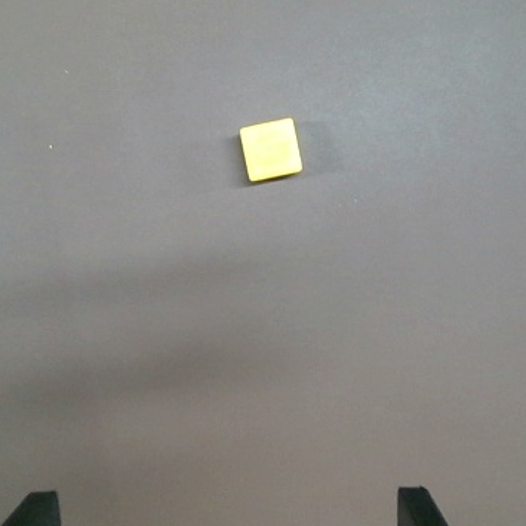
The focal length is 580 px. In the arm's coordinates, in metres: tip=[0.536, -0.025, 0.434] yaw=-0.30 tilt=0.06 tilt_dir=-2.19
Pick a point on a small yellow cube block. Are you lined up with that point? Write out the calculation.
Small yellow cube block: pixel (271, 150)
Where the gripper would land: (261, 274)
Gap right in the image ≈ 0.012 m
Gap up in the image ≈ 0.122 m
Image right, in the arm's axes = (cos(yaw), sin(yaw)) = (cos(-0.30), sin(-0.30)) = (0.955, -0.296)
Image up, in the arm's axes = (-sin(yaw), cos(yaw)) = (0.296, 0.955)
Move = gap right · image right + gap up · image up = 0.012 · (0.955, -0.296) + 0.122 · (0.296, 0.955) = (0.048, 0.113) m
Goal = tip + move = (0.536, -0.025) + (0.048, 0.113) = (0.584, 0.088) m
Length of the move = √(0.048² + 0.113²) = 0.123 m
Lined up (within 0.02 m)? 0.123 ≥ 0.02, so no
